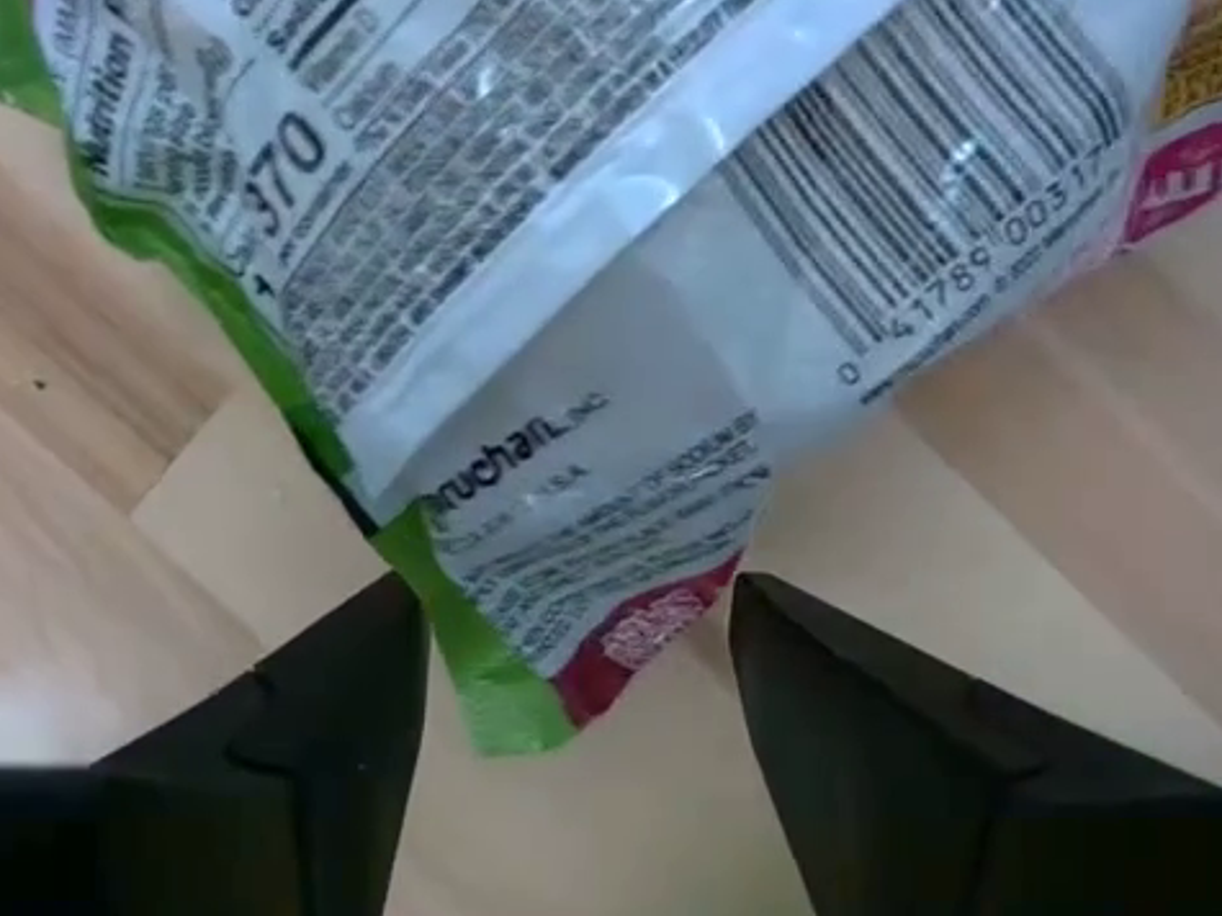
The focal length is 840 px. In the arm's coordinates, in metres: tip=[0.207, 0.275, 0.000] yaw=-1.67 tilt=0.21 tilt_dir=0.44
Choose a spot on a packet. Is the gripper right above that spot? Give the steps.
Packet: pixel (562, 320)
Spot straight below the gripper: (589, 604)
Gap right in the image ~ -0.003 m
Gap up in the image ~ 0.037 m
Image right, in the arm's axes = (cos(yaw), sin(yaw)) = (cos(-1.67), sin(-1.67)) = (-0.099, -0.995)
Image up, in the arm's axes = (-sin(yaw), cos(yaw)) = (0.995, -0.099)
Move = gap right * image right + gap up * image up = -0.003 * (-0.099, -0.995) + 0.037 * (0.995, -0.099) = (0.037, -0.001) m
New position = tip + move = (0.207, 0.275) + (0.037, -0.001) = (0.244, 0.274) m
Distance to move = sqrt(0.037**2 + (-0.001)**2) = 0.037 m
Lined up (within 0.02 m)? 0.037 >= 0.02, so no
